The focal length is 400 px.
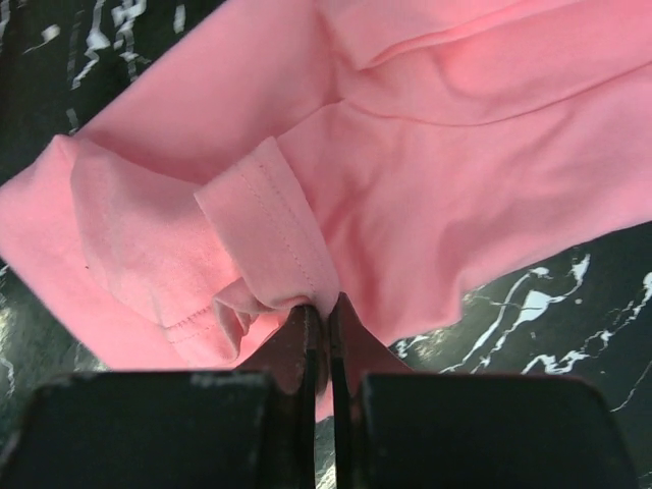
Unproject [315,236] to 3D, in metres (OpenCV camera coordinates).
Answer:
(-0.005, -0.004, 0.132)

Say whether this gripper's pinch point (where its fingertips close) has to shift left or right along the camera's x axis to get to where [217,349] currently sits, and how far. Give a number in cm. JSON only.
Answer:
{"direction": "left", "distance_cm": 4.4}

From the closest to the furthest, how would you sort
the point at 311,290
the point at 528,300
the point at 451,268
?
the point at 311,290 → the point at 451,268 → the point at 528,300

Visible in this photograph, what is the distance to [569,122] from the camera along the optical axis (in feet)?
0.542

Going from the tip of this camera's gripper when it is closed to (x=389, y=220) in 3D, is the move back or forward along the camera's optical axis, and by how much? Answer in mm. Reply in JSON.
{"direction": "forward", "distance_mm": 37}

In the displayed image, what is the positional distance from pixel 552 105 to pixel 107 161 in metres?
0.187

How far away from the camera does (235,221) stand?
0.129 meters

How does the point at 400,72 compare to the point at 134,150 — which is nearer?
the point at 400,72

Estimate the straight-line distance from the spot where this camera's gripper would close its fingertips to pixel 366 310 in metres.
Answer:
0.052

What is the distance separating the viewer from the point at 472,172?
0.574 feet

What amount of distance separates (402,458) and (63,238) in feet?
0.670

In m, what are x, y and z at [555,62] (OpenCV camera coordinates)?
(0.091, -0.075, 0.159)

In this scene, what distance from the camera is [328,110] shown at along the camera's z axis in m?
0.174

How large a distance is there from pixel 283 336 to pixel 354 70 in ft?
0.389

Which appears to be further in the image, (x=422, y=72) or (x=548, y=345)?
(x=548, y=345)

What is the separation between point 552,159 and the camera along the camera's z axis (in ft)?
0.553

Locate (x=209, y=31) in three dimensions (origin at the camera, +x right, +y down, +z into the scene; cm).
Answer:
(-5.2, -9.3, 16.9)

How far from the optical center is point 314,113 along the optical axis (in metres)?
0.175

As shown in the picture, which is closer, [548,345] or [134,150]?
[134,150]

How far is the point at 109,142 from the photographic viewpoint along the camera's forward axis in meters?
0.186

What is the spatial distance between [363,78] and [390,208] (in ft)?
0.188

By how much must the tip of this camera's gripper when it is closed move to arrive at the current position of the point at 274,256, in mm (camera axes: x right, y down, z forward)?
(-16, -17, -21)

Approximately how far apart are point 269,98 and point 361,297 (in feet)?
0.332

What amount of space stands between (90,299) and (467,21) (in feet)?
0.693

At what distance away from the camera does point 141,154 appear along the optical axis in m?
0.186

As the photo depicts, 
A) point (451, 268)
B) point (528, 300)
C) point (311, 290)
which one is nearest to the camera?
point (311, 290)

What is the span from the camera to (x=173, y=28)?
17.4cm
